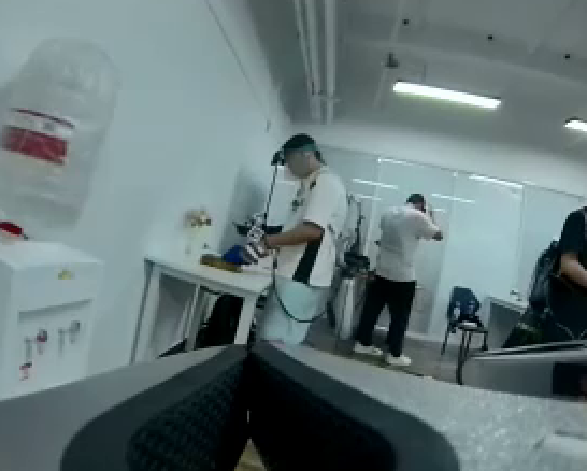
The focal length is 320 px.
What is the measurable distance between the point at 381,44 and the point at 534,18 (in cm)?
183.4

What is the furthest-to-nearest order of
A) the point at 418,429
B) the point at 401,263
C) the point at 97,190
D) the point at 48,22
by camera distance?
the point at 401,263 > the point at 97,190 > the point at 48,22 > the point at 418,429

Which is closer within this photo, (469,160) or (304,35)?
(304,35)

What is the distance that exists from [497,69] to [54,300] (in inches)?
194.78

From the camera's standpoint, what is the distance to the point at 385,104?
14.947 ft

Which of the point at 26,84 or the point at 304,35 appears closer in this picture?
the point at 26,84

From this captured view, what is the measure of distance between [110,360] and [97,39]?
141.0cm

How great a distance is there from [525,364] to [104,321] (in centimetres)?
150.3

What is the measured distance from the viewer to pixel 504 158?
174.12 inches

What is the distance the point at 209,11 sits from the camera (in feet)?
5.018

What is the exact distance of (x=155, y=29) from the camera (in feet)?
3.693

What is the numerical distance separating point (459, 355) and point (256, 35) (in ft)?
13.873

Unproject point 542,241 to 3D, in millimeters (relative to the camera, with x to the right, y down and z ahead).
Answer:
(3629, 204, 4288)

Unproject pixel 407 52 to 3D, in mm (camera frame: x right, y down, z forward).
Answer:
(1510, -2252, 3654)

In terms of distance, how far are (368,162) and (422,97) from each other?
1.288m

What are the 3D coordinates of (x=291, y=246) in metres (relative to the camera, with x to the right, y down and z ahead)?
(-0.011, 0.059, 1.768)

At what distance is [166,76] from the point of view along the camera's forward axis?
1.314 m

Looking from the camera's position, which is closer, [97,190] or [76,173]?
[76,173]

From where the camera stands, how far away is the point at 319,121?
4.637m

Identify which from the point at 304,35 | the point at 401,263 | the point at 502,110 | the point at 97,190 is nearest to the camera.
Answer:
the point at 97,190

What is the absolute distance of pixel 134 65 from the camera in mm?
1069

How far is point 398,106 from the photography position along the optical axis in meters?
4.536

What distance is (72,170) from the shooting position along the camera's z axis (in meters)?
0.640
